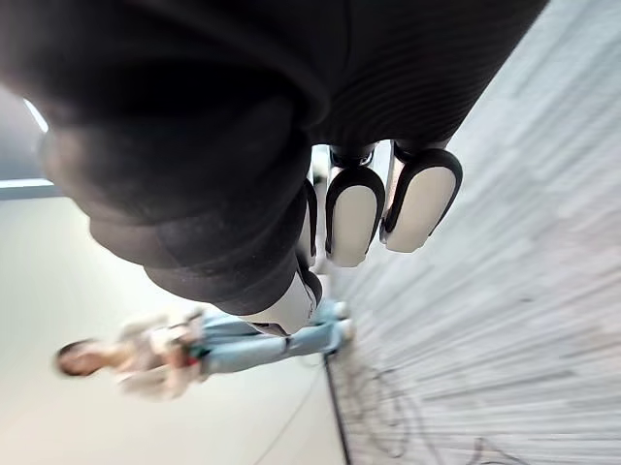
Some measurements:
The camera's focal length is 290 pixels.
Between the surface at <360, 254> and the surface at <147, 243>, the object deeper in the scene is the surface at <360, 254>.
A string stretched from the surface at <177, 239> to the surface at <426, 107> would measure 6.8 centimeters.
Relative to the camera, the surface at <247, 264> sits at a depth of 7.7 centimeters.
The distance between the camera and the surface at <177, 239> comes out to 6.4 centimeters.
